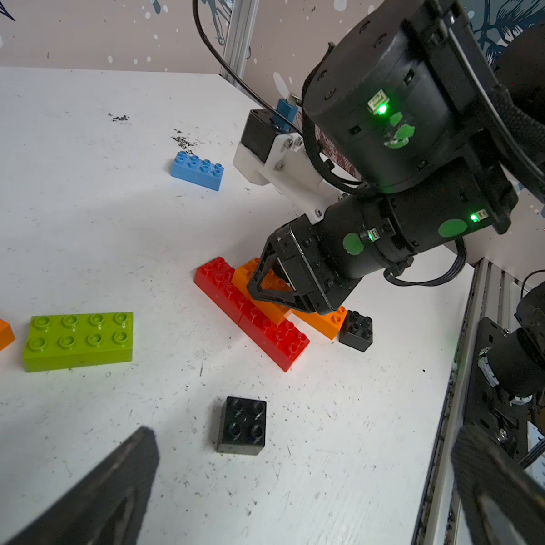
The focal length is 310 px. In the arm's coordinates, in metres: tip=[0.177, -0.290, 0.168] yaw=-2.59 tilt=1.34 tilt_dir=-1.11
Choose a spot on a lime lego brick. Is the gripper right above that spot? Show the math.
Lime lego brick: pixel (74, 339)
Where the gripper would land: (209, 541)
Offset right in the image ~ -0.122 m
Offset up in the image ~ 0.092 m
Image right, in the arm's axes = (cos(yaw), sin(yaw)) = (cos(-2.59), sin(-2.59)) = (-0.852, -0.524)
Image up, in the arm's axes = (-sin(yaw), cos(yaw)) = (0.524, -0.852)
Move = offset right * image right + offset up * image up = -0.122 * (-0.852, -0.524) + 0.092 * (0.524, -0.852) = (0.152, -0.014) m
Target = tip + move = (0.177, -0.290) + (0.152, -0.014) = (0.329, -0.304) m
Distance to move = sqrt(0.152**2 + (-0.014)**2) = 0.153 m
Lined up (within 0.02 m)? 0.153 >= 0.02, so no
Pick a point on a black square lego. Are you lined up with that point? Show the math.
Black square lego: pixel (243, 415)
Where the gripper would land: (209, 541)
Offset right in the image ~ 0.006 m
Offset up in the image ~ 0.065 m
Image right, in the arm's axes = (cos(yaw), sin(yaw)) = (cos(-2.59), sin(-2.59)) = (-0.852, -0.524)
Image up, in the arm's axes = (-sin(yaw), cos(yaw)) = (0.524, -0.852)
Move = offset right * image right + offset up * image up = 0.006 * (-0.852, -0.524) + 0.065 * (0.524, -0.852) = (0.029, -0.059) m
Target = tip + move = (0.177, -0.290) + (0.029, -0.059) = (0.206, -0.349) m
Distance to move = sqrt(0.029**2 + (-0.059)**2) = 0.066 m
Lined up (within 0.02 m)? 0.066 >= 0.02, so no
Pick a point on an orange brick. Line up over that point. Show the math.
Orange brick: pixel (243, 277)
Where the gripper would land: (209, 541)
Offset right in the image ~ -0.016 m, ignoring height (the point only appears right of the landing spot because of the viewpoint)
Offset up in the image ~ 0.181 m
Image right, in the arm's axes = (cos(yaw), sin(yaw)) = (cos(-2.59), sin(-2.59)) = (-0.852, -0.524)
Image up, in the arm's axes = (-sin(yaw), cos(yaw)) = (0.524, -0.852)
Move = offset right * image right + offset up * image up = -0.016 * (-0.852, -0.524) + 0.181 * (0.524, -0.852) = (0.108, -0.146) m
Target = tip + move = (0.177, -0.290) + (0.108, -0.146) = (0.285, -0.436) m
Distance to move = sqrt(0.108**2 + (-0.146)**2) = 0.182 m
Lined up to begin with (within 0.02 m)? 0.182 >= 0.02, so no
